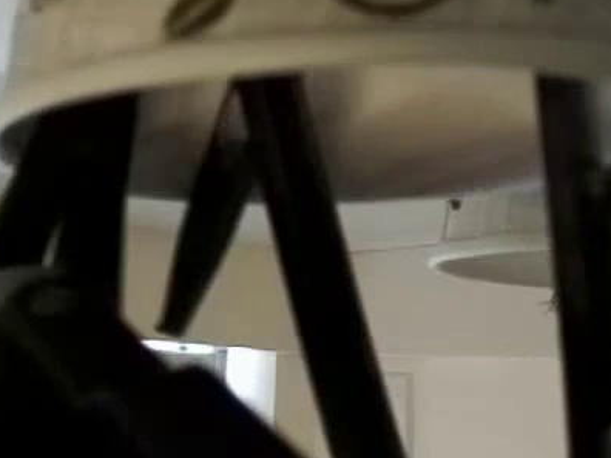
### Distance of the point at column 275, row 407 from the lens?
121.8 centimeters

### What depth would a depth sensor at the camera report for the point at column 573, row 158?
15.9 centimeters

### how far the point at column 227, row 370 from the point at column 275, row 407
6.2 centimeters

